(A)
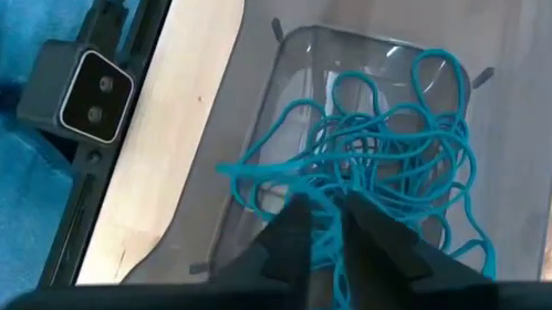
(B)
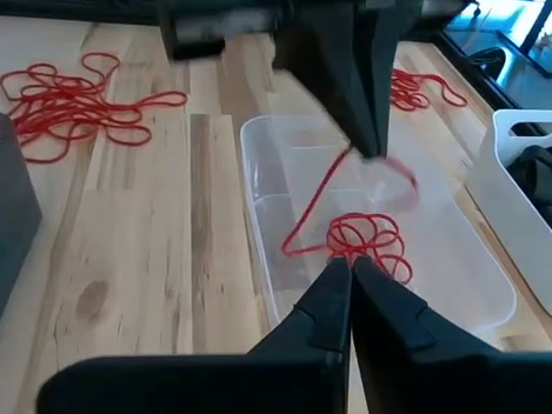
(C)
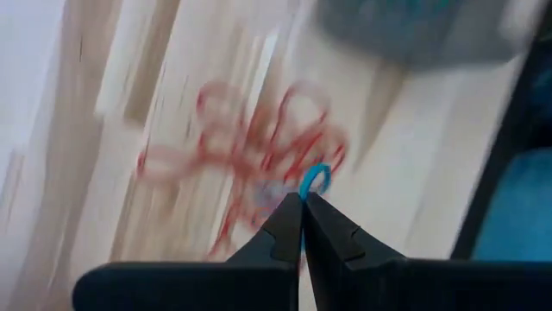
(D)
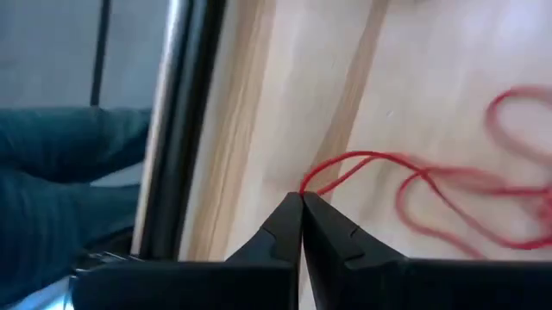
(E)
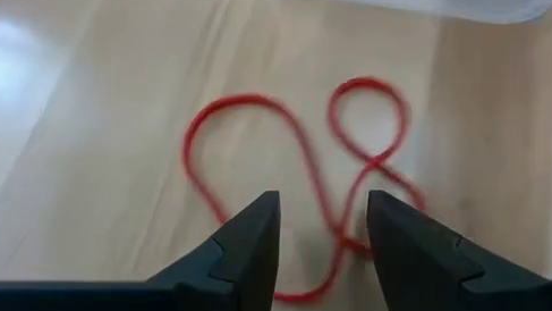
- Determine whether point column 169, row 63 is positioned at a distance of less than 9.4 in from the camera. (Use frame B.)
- no
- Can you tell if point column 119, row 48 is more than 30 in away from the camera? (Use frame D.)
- yes
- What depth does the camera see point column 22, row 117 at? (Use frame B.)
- approximately 15.6 in
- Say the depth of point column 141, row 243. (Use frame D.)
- approximately 7.7 in
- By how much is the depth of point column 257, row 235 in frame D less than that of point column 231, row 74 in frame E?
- 2.6 in
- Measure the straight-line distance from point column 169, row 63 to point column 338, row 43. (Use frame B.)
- approximately 14.5 in
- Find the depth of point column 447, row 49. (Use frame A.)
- approximately 8.4 in
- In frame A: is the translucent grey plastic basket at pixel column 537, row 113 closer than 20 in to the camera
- yes
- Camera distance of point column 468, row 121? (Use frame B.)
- approximately 18.8 in
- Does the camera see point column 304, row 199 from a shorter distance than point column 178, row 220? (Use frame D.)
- yes
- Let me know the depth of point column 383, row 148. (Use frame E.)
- approximately 4.7 in
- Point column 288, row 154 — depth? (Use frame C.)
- approximately 9.9 in
